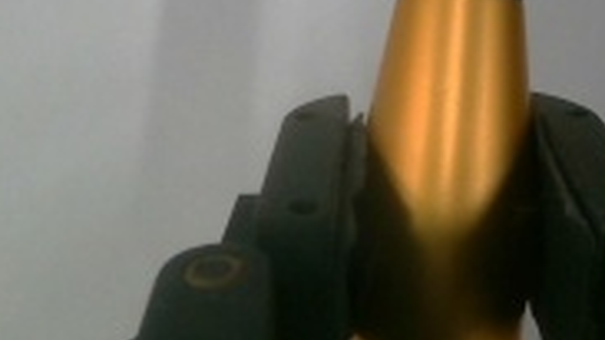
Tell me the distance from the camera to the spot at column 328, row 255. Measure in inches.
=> It's 2.8 in away.
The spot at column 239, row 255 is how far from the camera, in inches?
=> About 2.9 in from the camera.
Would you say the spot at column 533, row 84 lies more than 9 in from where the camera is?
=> no
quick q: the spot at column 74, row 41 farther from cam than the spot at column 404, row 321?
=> yes
